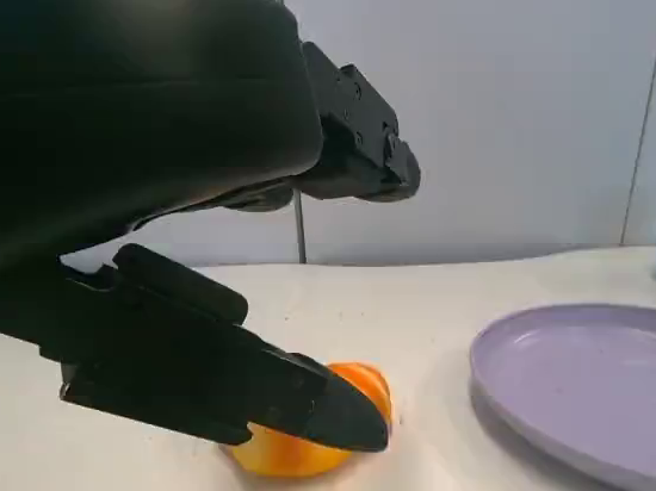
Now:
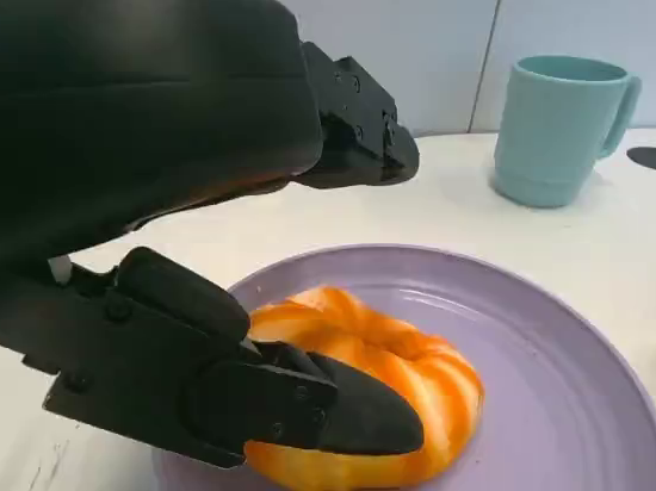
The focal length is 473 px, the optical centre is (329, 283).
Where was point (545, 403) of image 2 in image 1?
out of view
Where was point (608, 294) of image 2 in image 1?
out of view
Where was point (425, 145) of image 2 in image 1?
[584, 255]
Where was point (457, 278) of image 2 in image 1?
[654, 327]
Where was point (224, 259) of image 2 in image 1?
[455, 324]
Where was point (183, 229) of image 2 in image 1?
[413, 307]
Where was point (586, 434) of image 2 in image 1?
out of view
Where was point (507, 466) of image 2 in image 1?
out of view
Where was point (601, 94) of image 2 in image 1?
out of view
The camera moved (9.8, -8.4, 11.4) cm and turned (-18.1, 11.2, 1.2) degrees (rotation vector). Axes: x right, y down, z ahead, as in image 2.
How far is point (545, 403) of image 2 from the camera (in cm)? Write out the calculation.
Match in image 1: out of view, so can't triangulate
Estimated depth ~ 21.6 cm
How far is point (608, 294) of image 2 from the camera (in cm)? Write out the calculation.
Match in image 1: out of view, so can't triangulate
Estimated depth ~ 28.6 cm
